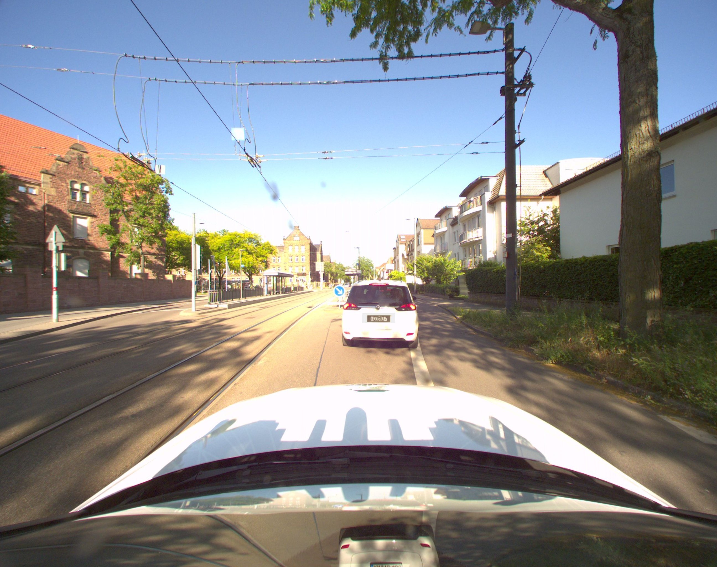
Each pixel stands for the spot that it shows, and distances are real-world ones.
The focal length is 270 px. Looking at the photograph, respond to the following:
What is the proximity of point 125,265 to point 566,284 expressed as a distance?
45.6 metres

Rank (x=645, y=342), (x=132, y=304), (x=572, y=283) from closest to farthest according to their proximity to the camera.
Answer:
(x=645, y=342) → (x=572, y=283) → (x=132, y=304)

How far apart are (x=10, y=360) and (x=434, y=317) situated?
12615 millimetres

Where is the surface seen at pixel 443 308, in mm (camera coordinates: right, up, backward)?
(4868, -1598, -16392)

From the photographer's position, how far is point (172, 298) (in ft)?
97.6

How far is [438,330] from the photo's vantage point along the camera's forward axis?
29.2 ft

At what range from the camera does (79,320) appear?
11978 millimetres

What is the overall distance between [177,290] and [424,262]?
29.5 metres

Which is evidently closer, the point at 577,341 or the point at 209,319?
the point at 577,341

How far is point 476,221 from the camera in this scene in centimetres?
2668

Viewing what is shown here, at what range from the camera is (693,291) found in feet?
21.4

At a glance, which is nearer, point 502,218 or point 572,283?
point 572,283

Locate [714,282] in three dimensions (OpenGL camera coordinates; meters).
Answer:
(7.84, -0.02, -5.98)

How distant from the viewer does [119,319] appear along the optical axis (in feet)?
42.7

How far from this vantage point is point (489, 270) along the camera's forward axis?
1608 centimetres

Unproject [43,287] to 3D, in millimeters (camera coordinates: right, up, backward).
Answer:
(-19156, -346, -16075)

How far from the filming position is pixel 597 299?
19.5 feet

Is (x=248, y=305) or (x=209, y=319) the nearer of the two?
(x=209, y=319)

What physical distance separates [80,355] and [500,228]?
2622cm

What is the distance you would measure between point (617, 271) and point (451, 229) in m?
30.9

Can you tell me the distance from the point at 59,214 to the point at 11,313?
885 inches

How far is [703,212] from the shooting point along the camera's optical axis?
10.0m

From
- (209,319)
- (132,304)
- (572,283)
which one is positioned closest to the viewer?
(572,283)
